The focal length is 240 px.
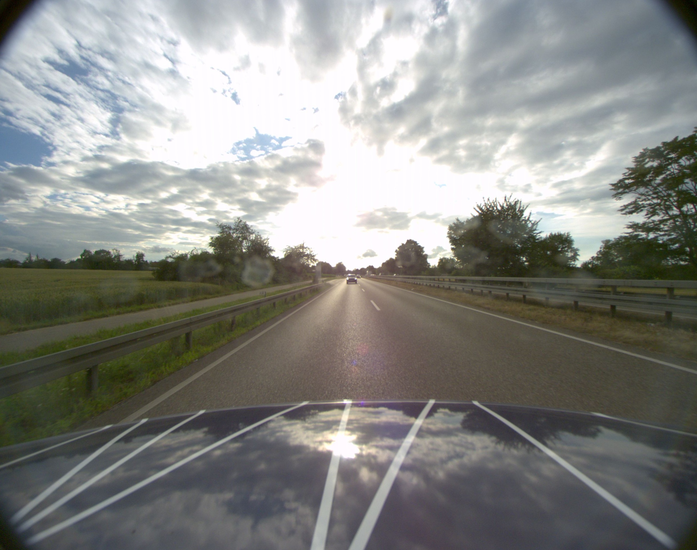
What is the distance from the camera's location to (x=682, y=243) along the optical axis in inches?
594

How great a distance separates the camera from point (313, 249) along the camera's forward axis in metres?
65.8

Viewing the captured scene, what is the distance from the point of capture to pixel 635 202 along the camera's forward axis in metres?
17.6

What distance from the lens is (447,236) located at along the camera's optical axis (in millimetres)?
42739

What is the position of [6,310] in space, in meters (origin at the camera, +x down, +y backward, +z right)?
(1.17, -8.67, -12.18)

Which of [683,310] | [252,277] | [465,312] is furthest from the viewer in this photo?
[252,277]

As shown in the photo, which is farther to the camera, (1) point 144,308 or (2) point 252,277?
(2) point 252,277

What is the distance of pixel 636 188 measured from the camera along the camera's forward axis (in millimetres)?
18605

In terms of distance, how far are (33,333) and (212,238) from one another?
74.2 feet

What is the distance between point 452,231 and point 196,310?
40.6m

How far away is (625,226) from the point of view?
1870 cm

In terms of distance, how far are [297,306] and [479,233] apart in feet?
97.7

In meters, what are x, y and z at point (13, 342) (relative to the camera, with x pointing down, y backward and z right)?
(1.97, -7.50, -10.31)

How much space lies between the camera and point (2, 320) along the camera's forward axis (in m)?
8.55

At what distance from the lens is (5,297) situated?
10014mm

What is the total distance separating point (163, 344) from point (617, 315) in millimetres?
13094

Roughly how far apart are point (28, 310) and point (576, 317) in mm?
20119

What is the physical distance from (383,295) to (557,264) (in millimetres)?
46942

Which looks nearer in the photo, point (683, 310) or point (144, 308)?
point (683, 310)

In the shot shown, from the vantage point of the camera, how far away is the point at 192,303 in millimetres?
16644

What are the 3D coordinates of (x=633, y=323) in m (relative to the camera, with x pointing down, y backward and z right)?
(1.41, -7.53, 8.72)

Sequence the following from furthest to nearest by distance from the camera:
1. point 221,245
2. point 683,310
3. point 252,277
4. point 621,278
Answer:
point 621,278 > point 252,277 > point 221,245 > point 683,310

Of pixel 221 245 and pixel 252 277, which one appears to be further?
pixel 252 277
